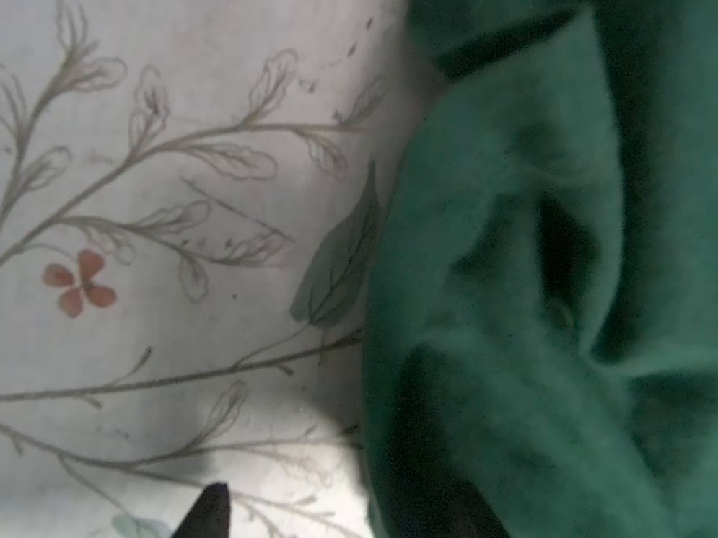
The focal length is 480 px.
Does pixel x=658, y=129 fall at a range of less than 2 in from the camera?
no
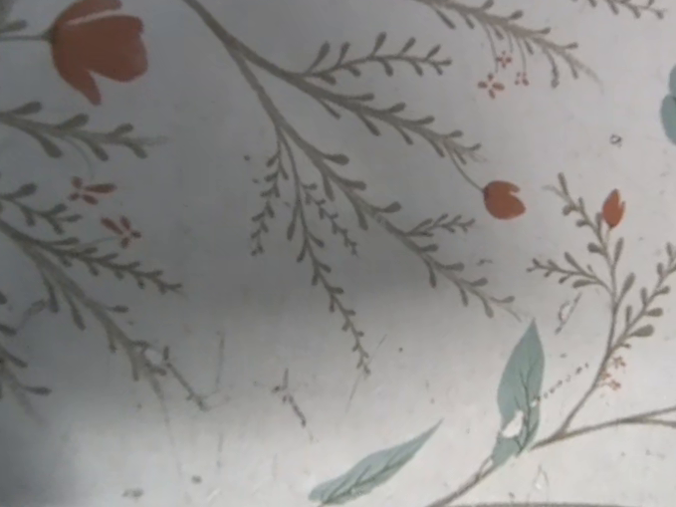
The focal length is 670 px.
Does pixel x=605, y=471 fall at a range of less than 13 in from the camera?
yes
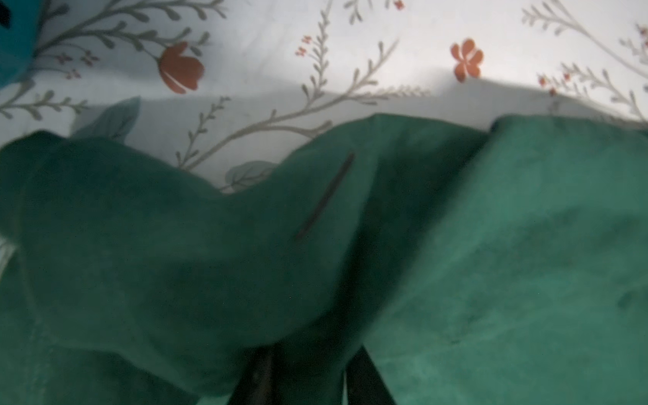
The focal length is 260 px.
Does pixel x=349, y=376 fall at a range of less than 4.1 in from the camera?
yes
